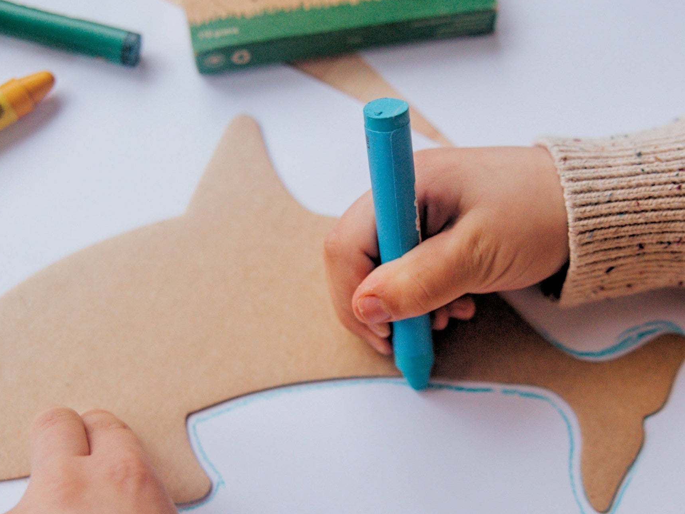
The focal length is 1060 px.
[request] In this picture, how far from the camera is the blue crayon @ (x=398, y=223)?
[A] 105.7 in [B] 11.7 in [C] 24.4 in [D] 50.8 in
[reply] B
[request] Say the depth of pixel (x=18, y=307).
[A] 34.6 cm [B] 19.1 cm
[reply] A
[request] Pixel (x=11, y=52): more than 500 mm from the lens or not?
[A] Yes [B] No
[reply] B
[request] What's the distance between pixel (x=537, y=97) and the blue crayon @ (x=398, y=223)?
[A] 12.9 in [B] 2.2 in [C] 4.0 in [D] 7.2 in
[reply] C
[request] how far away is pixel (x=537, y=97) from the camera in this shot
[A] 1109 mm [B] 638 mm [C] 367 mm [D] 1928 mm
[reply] C
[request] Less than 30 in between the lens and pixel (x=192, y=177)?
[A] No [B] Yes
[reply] B
